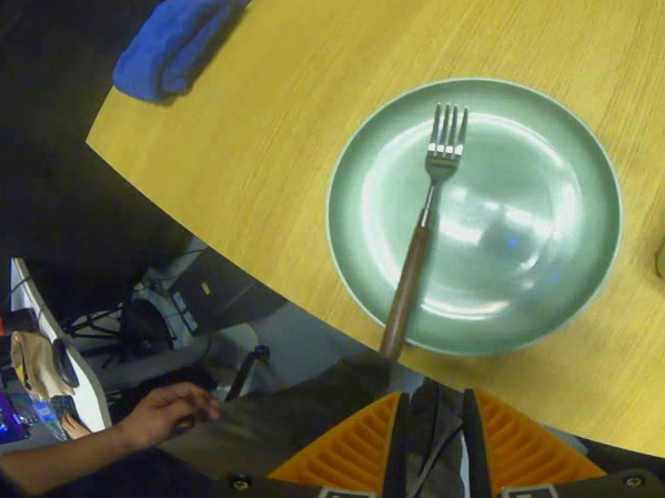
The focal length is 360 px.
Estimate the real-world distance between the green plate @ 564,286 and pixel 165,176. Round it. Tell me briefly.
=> The straight-line distance between the green plate @ 564,286 and pixel 165,176 is 0.41 metres.
